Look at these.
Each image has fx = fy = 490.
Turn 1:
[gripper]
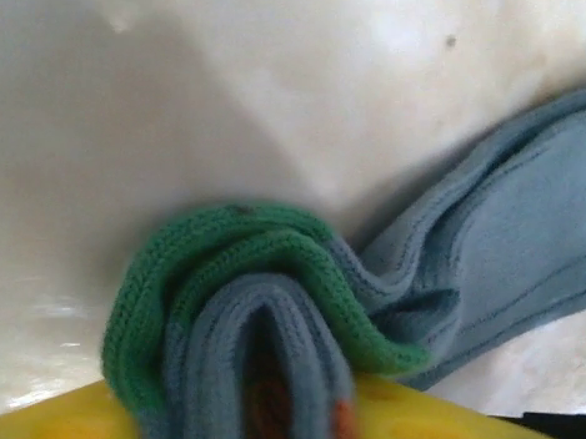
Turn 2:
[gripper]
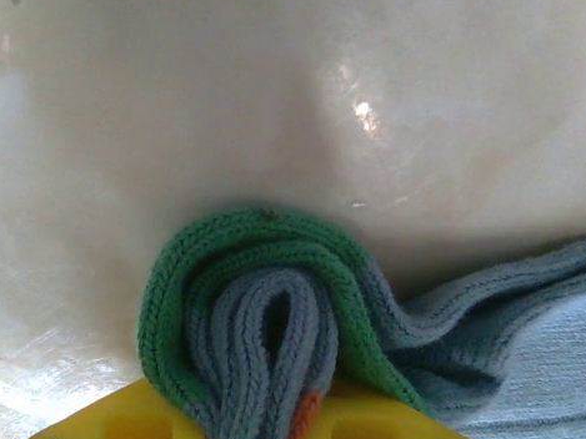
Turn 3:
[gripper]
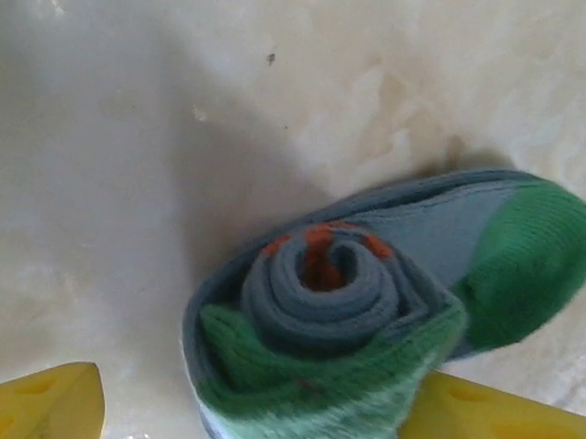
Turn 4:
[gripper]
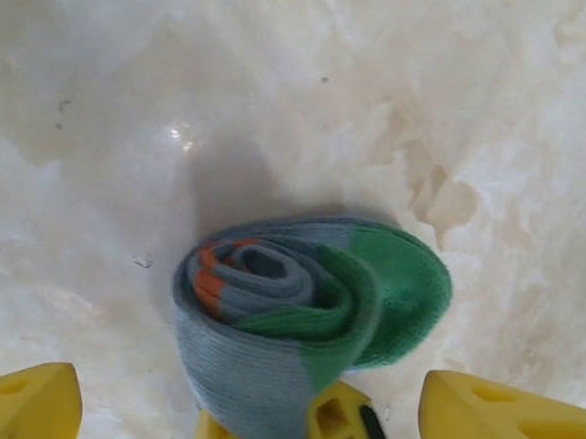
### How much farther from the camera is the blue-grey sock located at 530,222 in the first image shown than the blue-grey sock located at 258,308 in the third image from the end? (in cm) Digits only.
4.3

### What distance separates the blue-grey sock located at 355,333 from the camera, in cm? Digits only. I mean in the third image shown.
8.8

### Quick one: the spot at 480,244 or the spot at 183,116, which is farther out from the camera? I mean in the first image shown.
spot at 480,244

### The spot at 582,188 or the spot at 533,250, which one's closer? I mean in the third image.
spot at 533,250

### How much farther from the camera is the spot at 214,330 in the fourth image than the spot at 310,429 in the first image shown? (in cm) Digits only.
7.0

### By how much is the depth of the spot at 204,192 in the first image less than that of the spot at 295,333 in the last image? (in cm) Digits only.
6.3

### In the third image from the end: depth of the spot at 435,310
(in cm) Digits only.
9.4

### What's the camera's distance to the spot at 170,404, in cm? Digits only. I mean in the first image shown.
6.9

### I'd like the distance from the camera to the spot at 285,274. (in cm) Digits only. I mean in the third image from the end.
7.6

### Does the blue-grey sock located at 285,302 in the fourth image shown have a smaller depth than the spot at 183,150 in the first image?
nope

